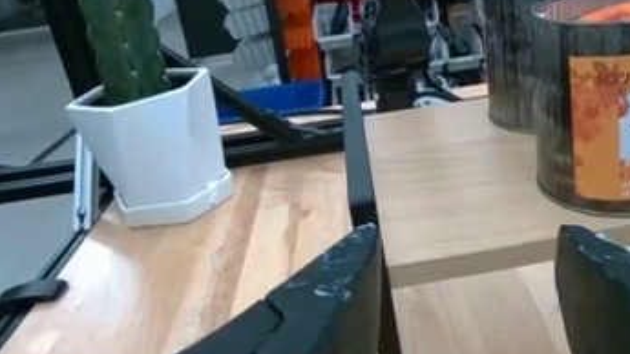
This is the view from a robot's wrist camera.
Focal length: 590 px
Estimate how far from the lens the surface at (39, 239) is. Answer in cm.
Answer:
The estimated depth of the surface at (39, 239) from the camera is 279.3 cm.
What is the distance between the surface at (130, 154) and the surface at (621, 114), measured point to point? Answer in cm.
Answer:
Between the surface at (130, 154) and the surface at (621, 114), the distance is 50.7 cm.
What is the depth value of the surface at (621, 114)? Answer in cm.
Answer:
The camera sees the surface at (621, 114) at a depth of 23.1 cm.
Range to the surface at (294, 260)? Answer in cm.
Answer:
From the look of it, the surface at (294, 260) is 55.4 cm from the camera.
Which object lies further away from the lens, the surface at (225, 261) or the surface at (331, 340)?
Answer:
Seen from the camera, of the surface at (225, 261) and the surface at (331, 340) the further one is the surface at (225, 261).
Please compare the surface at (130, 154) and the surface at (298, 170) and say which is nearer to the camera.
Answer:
Between the surface at (130, 154) and the surface at (298, 170), the one closer to the camera is the surface at (130, 154).
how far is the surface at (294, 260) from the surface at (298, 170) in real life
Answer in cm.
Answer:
The distance from the surface at (298, 170) to the surface at (294, 260) is 20.0 cm.
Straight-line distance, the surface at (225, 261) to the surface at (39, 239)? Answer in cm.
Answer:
The surface at (225, 261) and the surface at (39, 239) are 248.2 cm apart.
